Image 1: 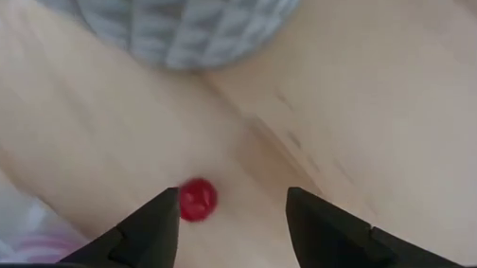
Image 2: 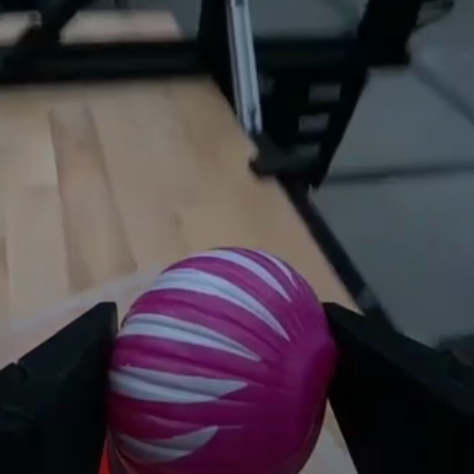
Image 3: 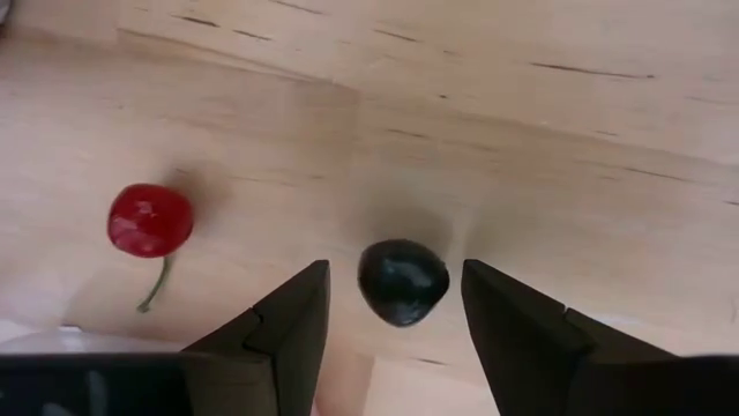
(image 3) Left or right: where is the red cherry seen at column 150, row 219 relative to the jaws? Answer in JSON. {"value": "left"}
